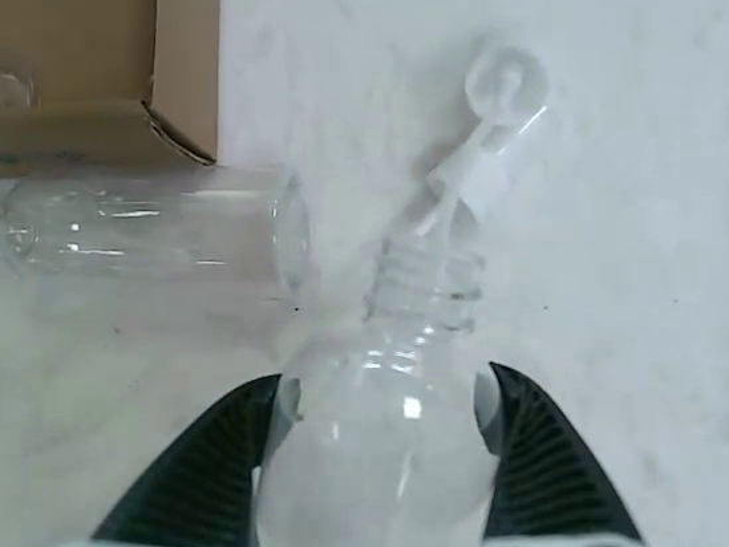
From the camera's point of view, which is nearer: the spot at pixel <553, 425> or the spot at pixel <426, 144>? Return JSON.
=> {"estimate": "spot at pixel <553, 425>"}
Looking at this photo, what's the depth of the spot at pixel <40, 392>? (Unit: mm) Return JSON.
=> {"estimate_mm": 218}
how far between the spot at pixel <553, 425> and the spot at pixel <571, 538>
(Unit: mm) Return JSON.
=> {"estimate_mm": 27}
